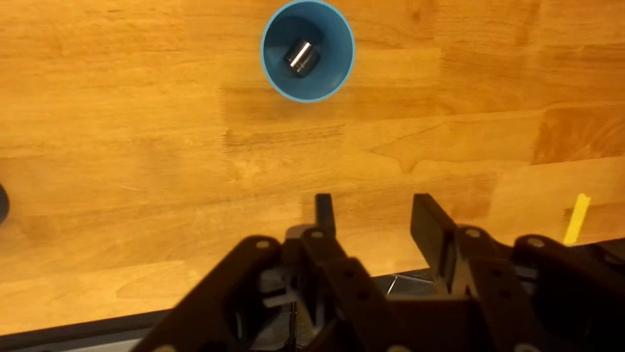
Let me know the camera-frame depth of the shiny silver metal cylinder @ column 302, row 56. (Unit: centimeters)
Estimated at 35.5cm.
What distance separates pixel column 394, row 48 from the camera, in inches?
Estimated at 15.1in.
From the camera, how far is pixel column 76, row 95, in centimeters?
33.4cm, roughly.
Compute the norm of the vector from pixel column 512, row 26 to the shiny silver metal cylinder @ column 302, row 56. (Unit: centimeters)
Somewhere around 24.4cm.
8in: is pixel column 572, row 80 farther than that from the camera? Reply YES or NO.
YES.
